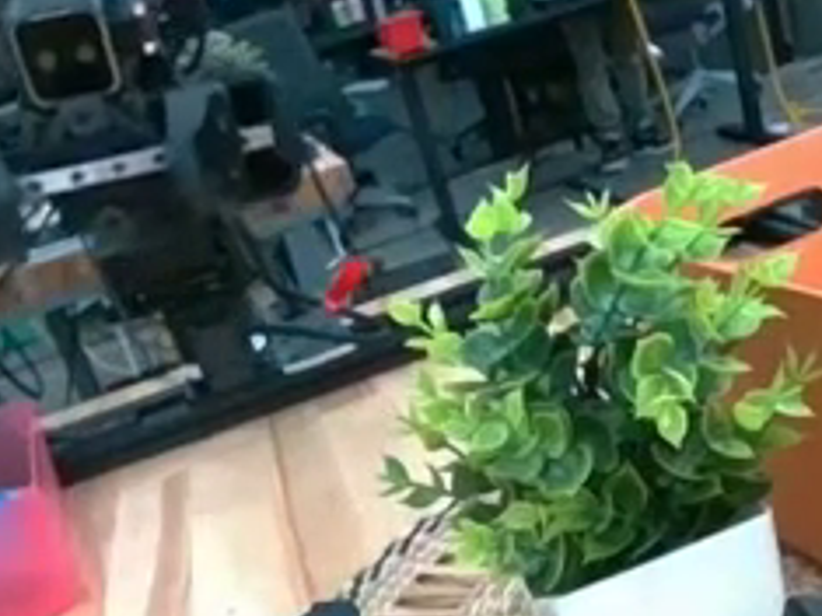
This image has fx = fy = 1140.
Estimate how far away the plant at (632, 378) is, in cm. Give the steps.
Physical size ≈ 11.0 cm
Endpoints: (418, 393), (816, 367)
Size in pixels = √((816 - 418)² + (393 - 367)²) = 399 px
Distance from the camera = focal length × physical size / size in pixels = 1140 × 11.0 / 399 = 31.4 cm
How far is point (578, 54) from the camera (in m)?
4.142
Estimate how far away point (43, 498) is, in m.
0.550
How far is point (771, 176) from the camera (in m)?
0.473
